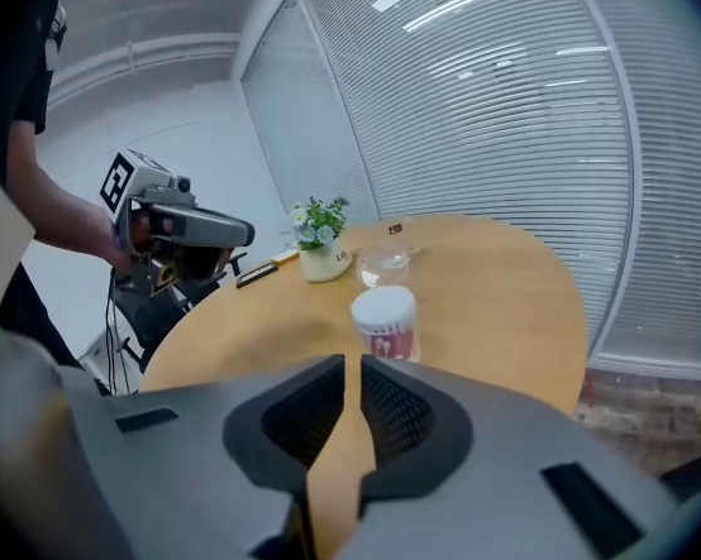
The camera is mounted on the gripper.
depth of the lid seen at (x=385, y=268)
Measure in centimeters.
About 39.6 centimeters
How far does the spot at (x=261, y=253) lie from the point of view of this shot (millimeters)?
About 1801 millimeters
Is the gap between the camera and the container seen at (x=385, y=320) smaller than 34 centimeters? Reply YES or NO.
YES
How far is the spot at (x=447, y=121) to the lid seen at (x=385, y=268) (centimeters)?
About 64.1 centimeters
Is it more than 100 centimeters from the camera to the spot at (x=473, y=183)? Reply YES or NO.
NO
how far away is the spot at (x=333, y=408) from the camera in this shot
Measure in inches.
About 3.9 inches
